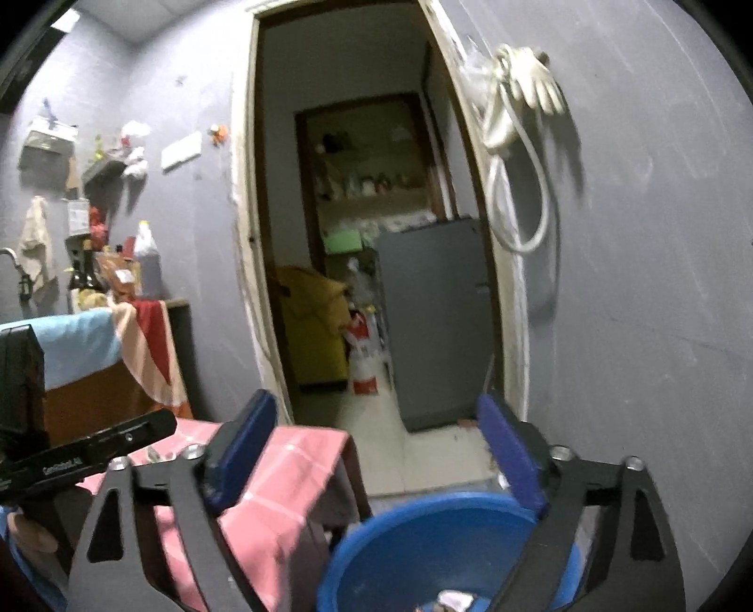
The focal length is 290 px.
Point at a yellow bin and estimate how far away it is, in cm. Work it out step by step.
Position in the image: (311, 330)
Edges: (308, 268), (327, 384)
Span in the image = sqrt((327 - 308)^2 + (384 - 268)^2) = 118 px
Real span ≈ 73.6 cm
Distance = focal length * real span / span in the image = 290 * 73.6 / 118 = 180.9 cm
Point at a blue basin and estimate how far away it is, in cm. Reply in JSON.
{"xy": [424, 542], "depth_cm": 30.9}
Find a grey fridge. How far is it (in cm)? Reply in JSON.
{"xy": [433, 320], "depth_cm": 110.4}
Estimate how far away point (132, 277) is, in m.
0.68
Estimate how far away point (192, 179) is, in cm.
71.3
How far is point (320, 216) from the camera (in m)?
1.94
